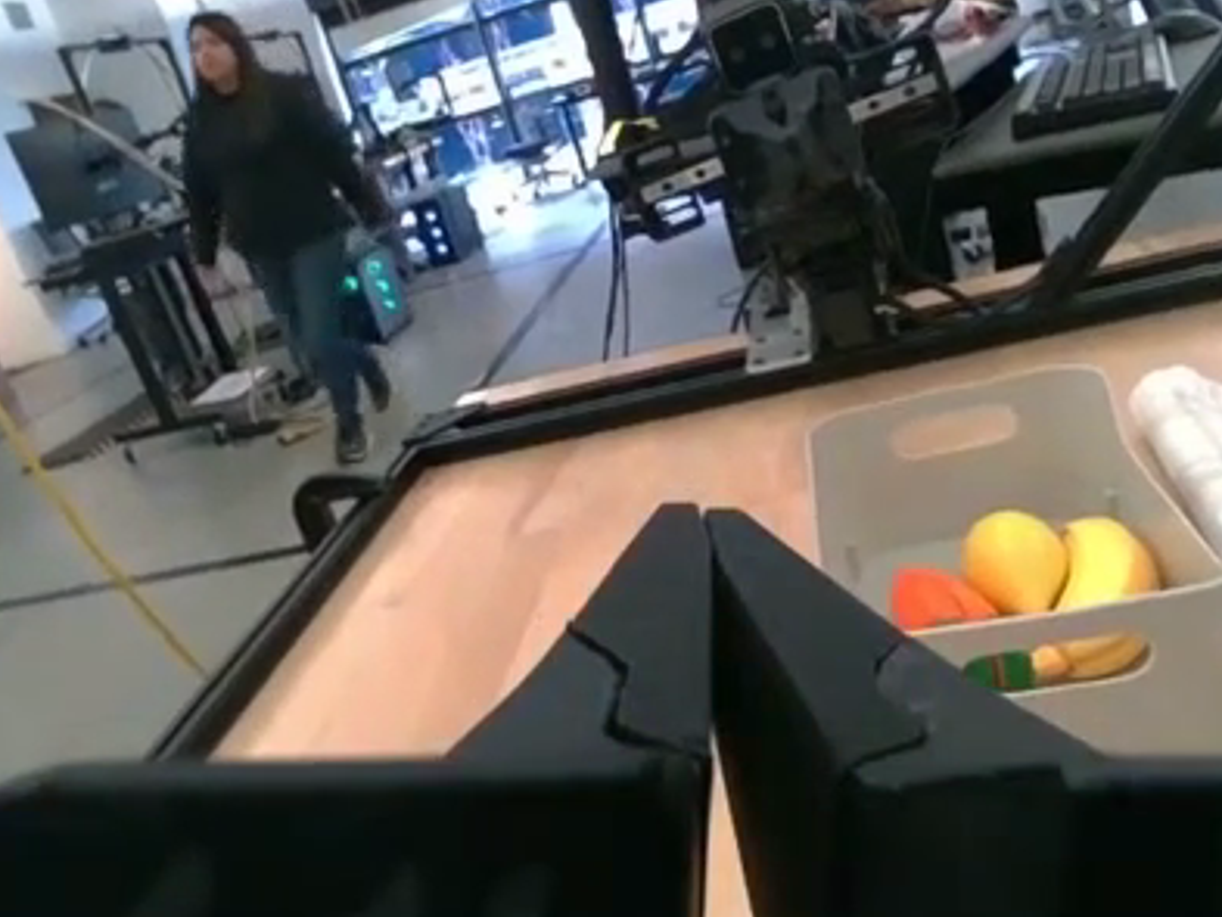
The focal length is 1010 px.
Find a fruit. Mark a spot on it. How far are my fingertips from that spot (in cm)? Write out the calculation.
Where the fingertips would meet: at (714, 562), depth ≈ 11.0 cm
Fruit: at (1018, 557), depth ≈ 41.9 cm
Forward = object depth - fingertip depth = 41.9 - 11.0 = 30.9 cm
Right of the fingertips ≈ 15.6 cm
Down from the fingertips ≈ 5.2 cm
Total distance = √(forward² + right² + down²) = √(30.9² + 15.6² + 5.2²) = 35.0 cm
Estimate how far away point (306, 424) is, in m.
4.08
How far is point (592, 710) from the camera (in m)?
0.06
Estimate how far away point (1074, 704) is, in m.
0.33
